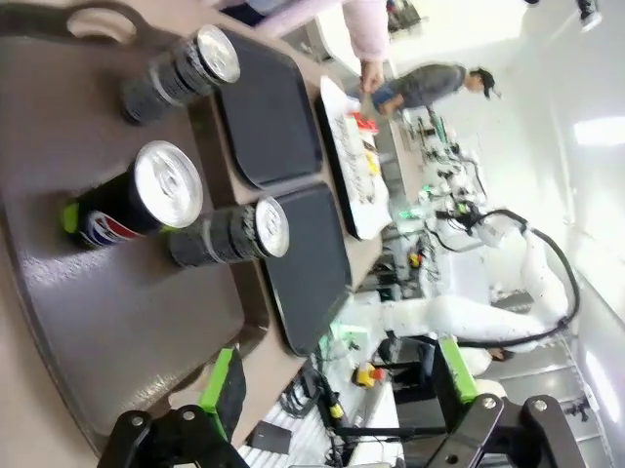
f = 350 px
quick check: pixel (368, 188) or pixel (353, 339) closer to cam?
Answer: Pixel (368, 188).
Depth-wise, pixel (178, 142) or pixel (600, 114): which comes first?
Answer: Pixel (178, 142).
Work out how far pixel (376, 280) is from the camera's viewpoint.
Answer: 118 inches.
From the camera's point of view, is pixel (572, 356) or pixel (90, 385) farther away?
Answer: Pixel (572, 356).
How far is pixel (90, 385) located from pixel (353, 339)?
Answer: 38 inches.
